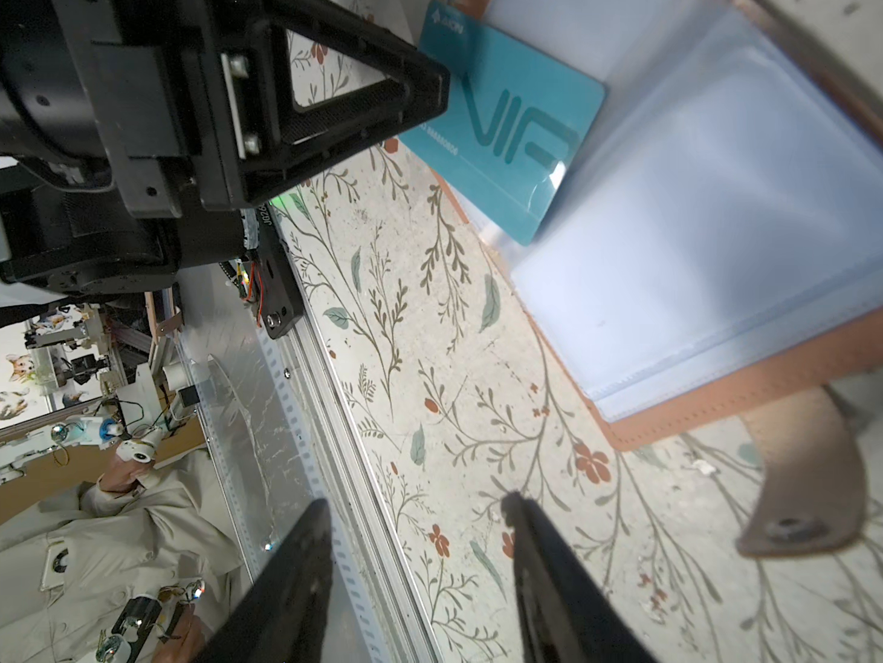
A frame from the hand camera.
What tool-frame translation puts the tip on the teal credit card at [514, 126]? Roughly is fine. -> Right by 3 centimeters, up by 7 centimeters and forward by 9 centimeters.
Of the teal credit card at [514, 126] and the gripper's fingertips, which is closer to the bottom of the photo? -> The gripper's fingertips.
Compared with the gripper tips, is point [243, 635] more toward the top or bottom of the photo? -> Bottom.
